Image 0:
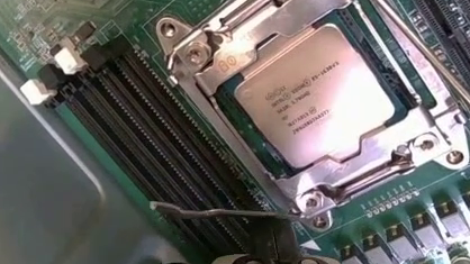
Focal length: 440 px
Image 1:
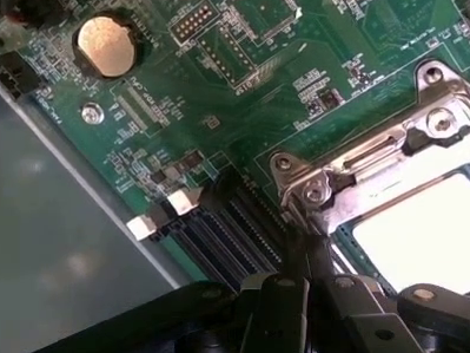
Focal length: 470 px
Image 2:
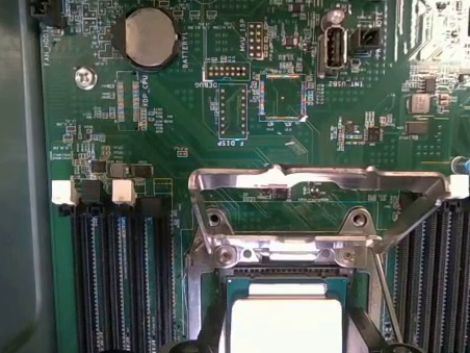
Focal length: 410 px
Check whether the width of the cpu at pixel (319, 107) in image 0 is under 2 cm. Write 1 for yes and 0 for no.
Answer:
0
